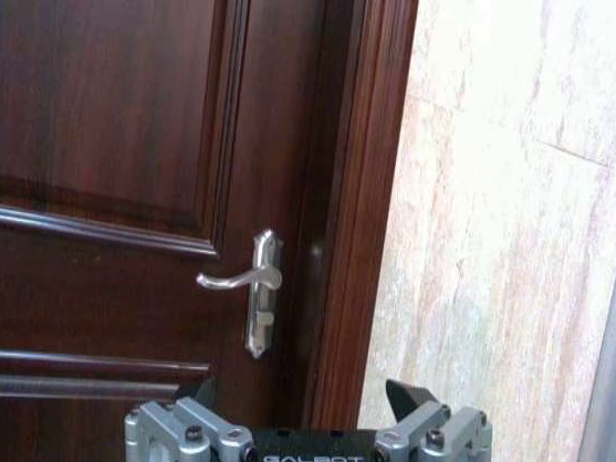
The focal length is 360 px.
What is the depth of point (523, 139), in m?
0.535
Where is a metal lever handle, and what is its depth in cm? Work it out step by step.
Pixel: (268, 275)
Edge pixels: (197, 277), (281, 277)
Apparent span = 281 - 197 = 84 px
Actual span ≈ 11.4 cm
Depth = focal length × actual span / apparent span = 360 × 11.4 / 84 = 48.9 cm
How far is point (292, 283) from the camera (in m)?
0.536
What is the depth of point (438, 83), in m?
0.481
